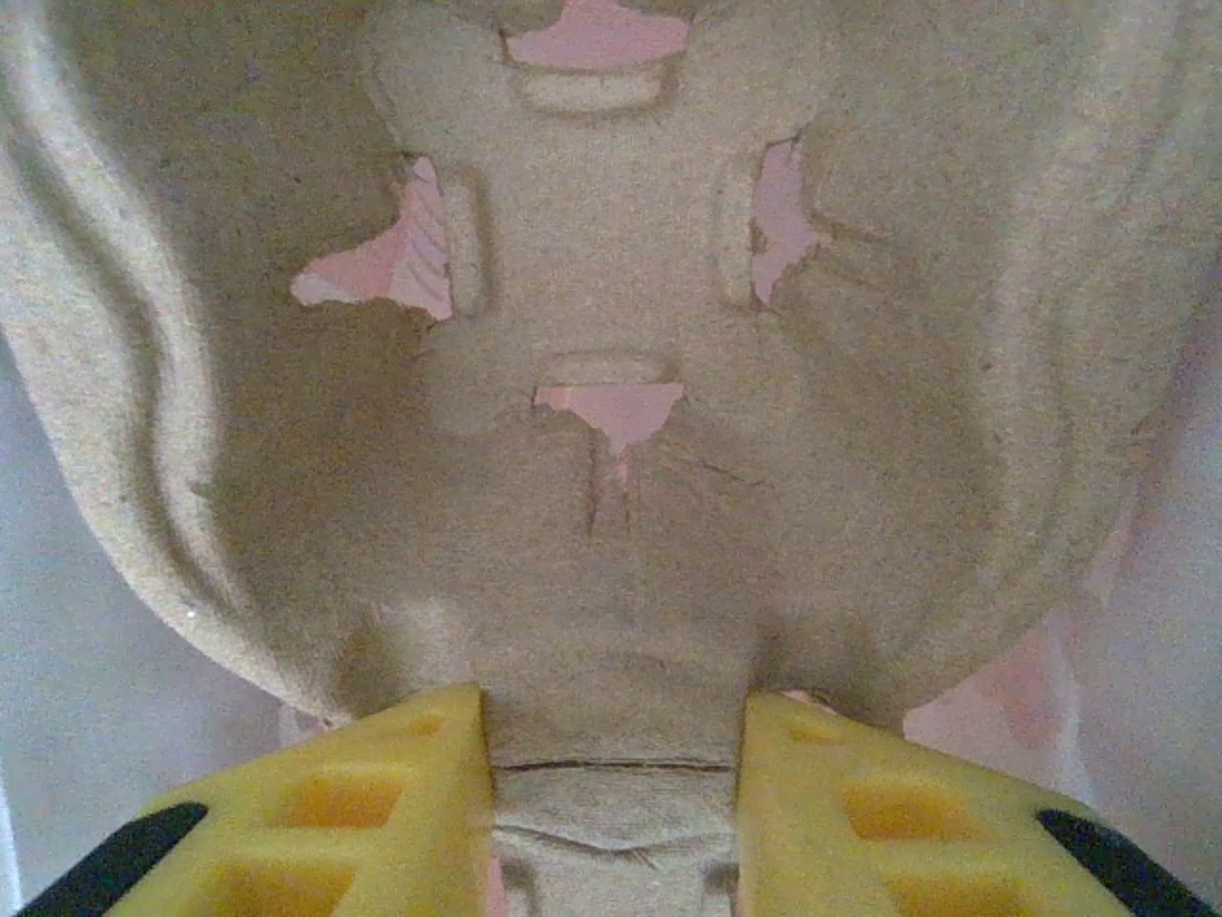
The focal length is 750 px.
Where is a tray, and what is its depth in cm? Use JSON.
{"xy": [611, 287], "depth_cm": 9.7}
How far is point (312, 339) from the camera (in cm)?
8.8
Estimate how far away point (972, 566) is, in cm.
8.5
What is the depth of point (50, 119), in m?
0.061
